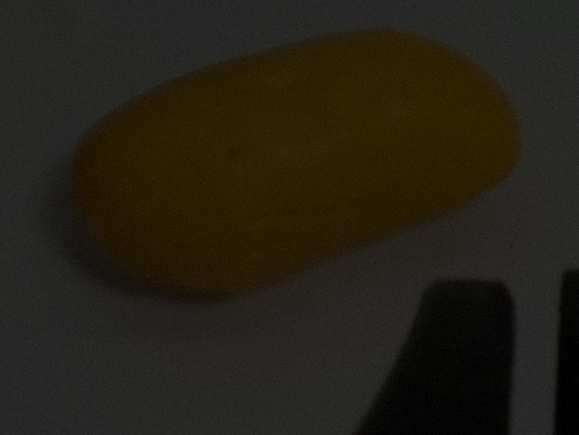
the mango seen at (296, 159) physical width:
55 millimeters
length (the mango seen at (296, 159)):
107 millimeters
